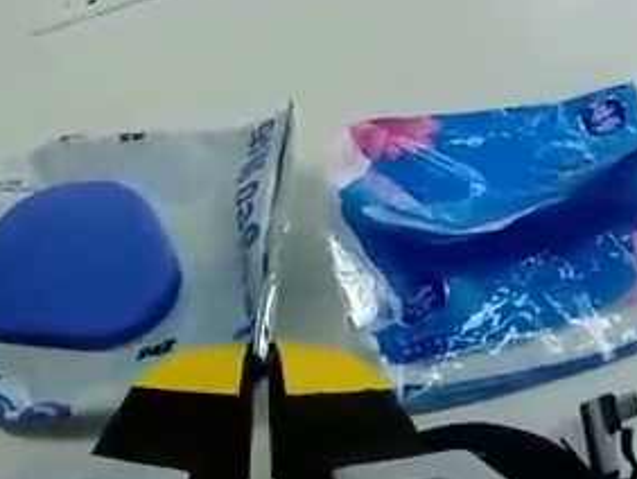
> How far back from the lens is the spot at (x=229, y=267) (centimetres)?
About 16.6cm
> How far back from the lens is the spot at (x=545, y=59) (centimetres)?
About 20.7cm
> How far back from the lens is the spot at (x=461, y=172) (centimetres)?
About 16.9cm
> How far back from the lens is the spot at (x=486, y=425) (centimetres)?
About 12.5cm
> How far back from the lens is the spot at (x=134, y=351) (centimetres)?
About 15.4cm
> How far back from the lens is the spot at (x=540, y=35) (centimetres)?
About 21.7cm
